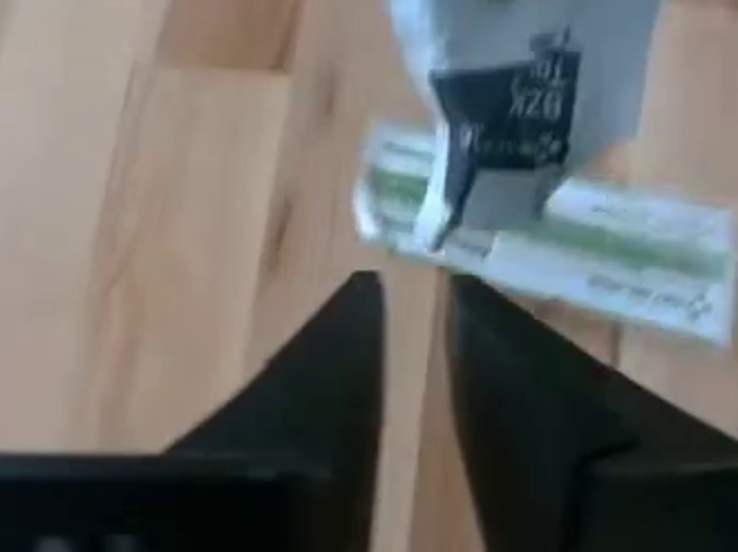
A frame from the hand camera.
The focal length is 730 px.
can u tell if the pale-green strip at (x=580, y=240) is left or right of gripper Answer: Easy: right.
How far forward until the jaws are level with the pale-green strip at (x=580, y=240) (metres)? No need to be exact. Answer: 0.06 metres ahead.
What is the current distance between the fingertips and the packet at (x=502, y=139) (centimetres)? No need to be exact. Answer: Around 3 centimetres, I'd say.
